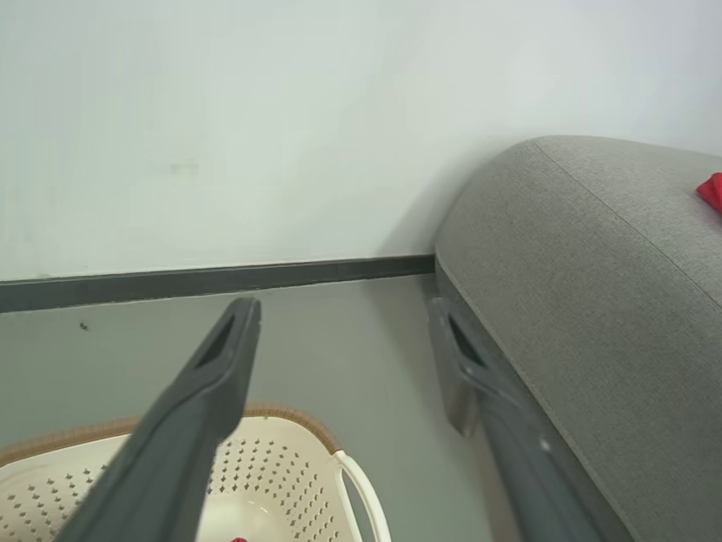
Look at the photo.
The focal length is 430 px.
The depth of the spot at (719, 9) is 61 centimeters.
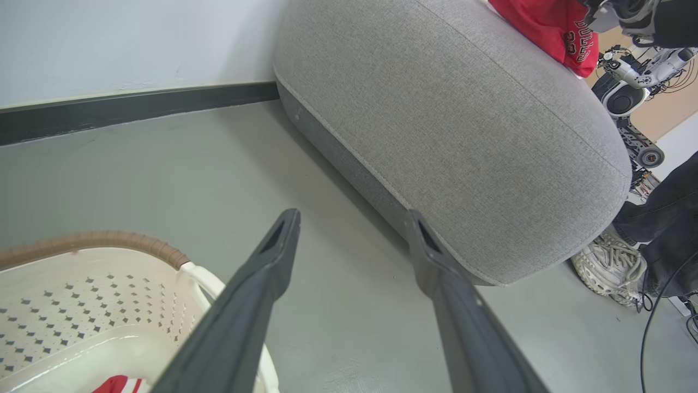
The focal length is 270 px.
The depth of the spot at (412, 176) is 37 centimeters.
